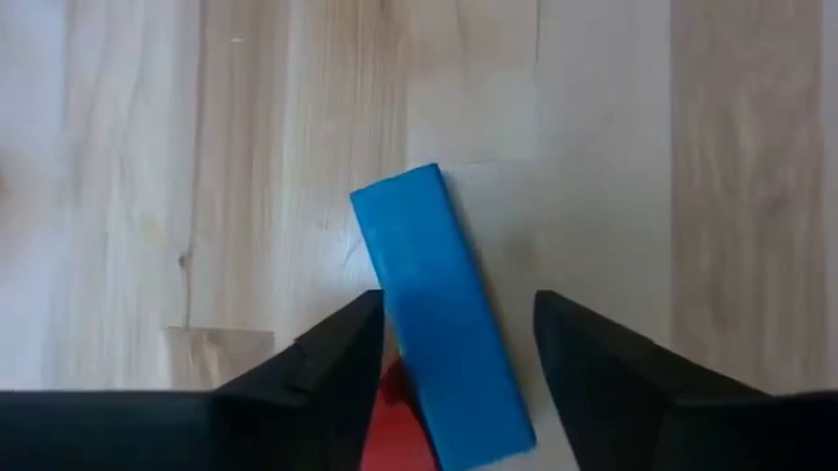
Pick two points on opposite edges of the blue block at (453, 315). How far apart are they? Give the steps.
Actual size: about 2.7 cm
Opposite edges: (399, 333), (488, 304)
Size in pixels = sqrt((488 - 399)^2 + (333 - 304)^2) = 94 px
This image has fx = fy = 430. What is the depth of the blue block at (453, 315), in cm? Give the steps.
Depth = focal length * actual size / size in pixels = 430 * 2.7 / 94 = 12.4 cm
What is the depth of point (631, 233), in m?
0.137
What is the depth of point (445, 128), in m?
0.143
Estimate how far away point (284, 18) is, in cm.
15.0
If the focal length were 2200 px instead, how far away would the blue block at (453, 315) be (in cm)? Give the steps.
Depth = focal length * actual size / size in pixels = 2200 * 2.7 / 94 = 63.2 cm
